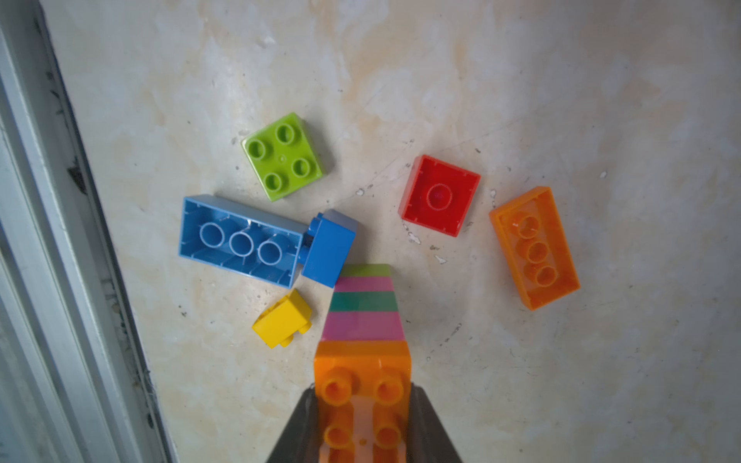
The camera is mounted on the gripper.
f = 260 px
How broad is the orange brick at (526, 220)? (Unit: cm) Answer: 3.5 cm
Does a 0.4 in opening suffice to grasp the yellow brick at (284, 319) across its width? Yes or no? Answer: no
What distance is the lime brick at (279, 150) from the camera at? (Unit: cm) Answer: 13.4 cm
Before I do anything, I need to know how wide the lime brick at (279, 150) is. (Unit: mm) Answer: 32 mm
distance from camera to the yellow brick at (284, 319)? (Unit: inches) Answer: 6.4 in
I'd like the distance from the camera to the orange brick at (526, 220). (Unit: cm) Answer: 15.5 cm
